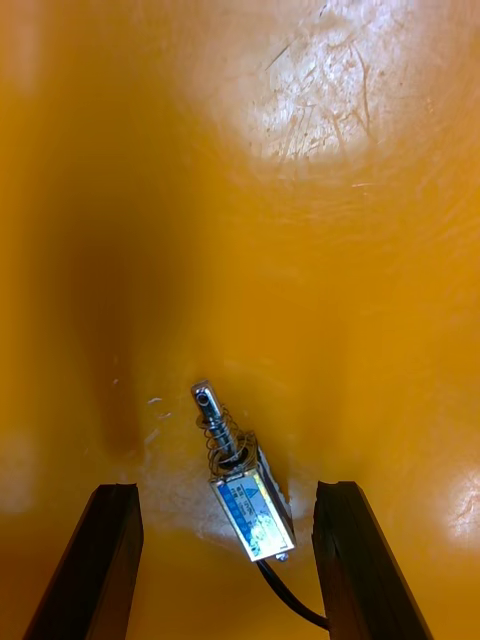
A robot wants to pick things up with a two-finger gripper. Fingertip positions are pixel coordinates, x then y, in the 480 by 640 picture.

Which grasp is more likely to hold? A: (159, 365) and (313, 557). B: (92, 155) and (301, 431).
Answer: A

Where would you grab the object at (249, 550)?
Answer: [[182, 493], [302, 442]]

